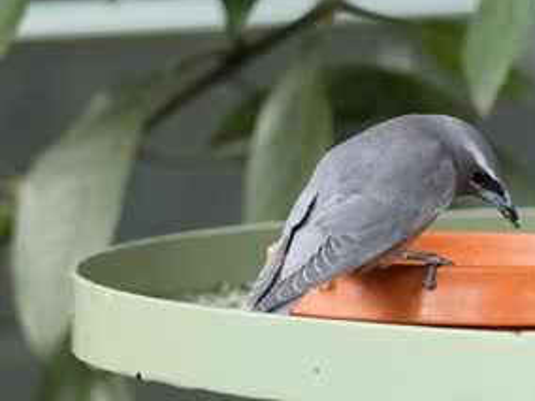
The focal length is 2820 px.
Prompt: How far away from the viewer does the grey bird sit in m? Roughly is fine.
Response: Roughly 1.3 m

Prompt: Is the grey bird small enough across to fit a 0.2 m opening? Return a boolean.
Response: True

